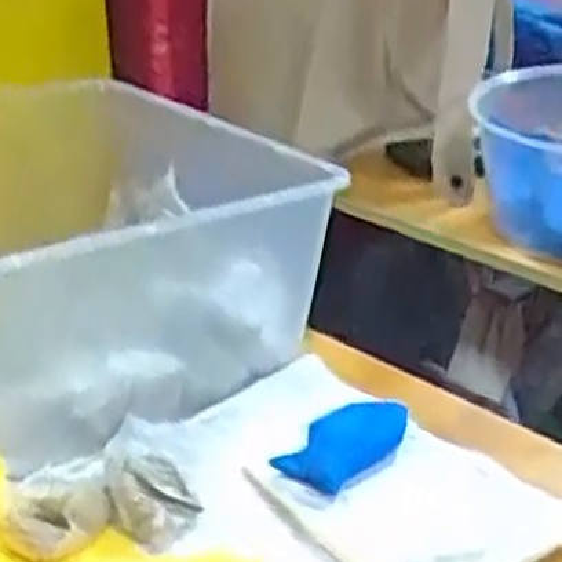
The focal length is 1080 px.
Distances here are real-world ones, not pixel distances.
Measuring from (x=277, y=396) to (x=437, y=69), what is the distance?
382 mm

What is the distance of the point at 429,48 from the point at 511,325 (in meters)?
0.32

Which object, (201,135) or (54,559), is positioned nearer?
(54,559)

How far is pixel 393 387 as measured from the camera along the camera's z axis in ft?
2.34

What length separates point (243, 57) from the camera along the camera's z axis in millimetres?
1041

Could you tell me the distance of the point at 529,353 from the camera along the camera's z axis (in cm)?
116.2

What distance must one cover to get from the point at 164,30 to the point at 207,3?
0.06 m

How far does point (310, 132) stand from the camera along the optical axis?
3.430 feet

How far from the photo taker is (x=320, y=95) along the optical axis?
3.338ft

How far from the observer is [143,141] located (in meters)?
0.86

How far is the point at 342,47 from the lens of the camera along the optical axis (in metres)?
0.98

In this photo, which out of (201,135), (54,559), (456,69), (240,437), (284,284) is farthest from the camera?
(456,69)

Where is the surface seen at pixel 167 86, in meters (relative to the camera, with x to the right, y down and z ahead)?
(-0.106, -0.184, 1.094)

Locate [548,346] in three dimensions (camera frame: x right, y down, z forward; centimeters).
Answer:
(28.7, 6.9, 113.9)

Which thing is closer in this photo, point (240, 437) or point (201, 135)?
point (240, 437)

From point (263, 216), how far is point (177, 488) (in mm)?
190

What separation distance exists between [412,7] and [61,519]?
555 mm

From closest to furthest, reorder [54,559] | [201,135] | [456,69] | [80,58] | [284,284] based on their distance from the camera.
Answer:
[54,559]
[284,284]
[201,135]
[456,69]
[80,58]

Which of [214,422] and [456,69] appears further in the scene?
[456,69]

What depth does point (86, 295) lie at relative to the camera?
737 millimetres

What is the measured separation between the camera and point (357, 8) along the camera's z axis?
95.4 centimetres

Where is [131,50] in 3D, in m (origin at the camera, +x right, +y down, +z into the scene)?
(-0.139, -0.216, 1.096)

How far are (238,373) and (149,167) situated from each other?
211mm
